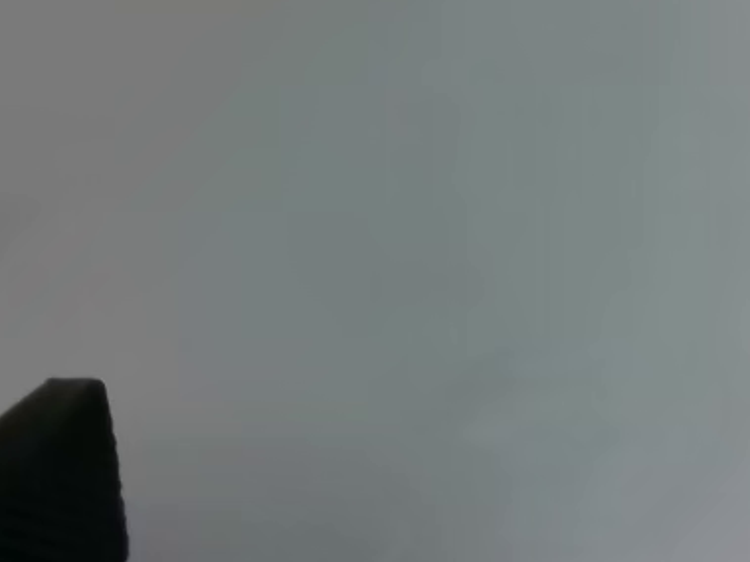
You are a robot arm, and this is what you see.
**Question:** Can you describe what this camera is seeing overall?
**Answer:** Nearly the whole view is a plain, hazy grey surface with no clear objects on it. A dark, almost black shape pokes in at the lower left corner, and it may be part of the gripper.

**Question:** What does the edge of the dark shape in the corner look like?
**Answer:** Its right edge looks slightly ridged, with small bumps running down it.

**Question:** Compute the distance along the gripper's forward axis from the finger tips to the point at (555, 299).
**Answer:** 26.1 centimeters from the fingertips.

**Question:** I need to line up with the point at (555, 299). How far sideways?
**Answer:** Probably 1.8 centimeters right.

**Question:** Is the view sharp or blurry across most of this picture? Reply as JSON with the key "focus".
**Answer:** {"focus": "blurry"}

